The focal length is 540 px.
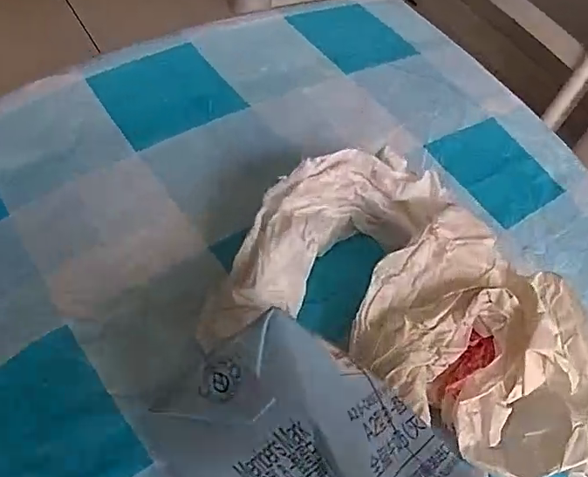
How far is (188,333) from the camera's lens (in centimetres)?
17.0

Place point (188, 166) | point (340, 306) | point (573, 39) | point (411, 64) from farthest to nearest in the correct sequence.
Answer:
point (573, 39) > point (411, 64) > point (188, 166) > point (340, 306)

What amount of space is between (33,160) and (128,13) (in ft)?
3.229

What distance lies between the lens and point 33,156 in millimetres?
202

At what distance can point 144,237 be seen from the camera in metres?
0.189

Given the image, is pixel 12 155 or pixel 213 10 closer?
pixel 12 155

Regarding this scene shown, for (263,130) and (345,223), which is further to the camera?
(263,130)

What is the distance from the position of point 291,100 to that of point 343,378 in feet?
0.511

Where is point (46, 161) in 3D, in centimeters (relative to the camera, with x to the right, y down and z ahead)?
(-9.9, -3.6, 20.2)

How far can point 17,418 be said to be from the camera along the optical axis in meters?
0.143

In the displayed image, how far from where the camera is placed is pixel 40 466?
136 mm

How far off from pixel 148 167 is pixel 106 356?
0.263ft

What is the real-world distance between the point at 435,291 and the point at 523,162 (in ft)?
0.422

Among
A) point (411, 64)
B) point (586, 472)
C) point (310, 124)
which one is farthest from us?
point (411, 64)

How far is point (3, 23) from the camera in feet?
3.246

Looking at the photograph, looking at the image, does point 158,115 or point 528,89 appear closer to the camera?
point 158,115

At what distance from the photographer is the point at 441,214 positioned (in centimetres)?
17.3

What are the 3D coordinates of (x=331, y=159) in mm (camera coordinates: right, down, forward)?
(13, -28, 183)

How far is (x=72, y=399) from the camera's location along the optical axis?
150 millimetres

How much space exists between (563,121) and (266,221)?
873 millimetres

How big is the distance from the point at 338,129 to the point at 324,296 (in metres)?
0.088

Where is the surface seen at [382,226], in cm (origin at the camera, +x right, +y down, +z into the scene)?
(3.0, -0.5, 18.0)

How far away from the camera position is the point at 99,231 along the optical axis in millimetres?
187
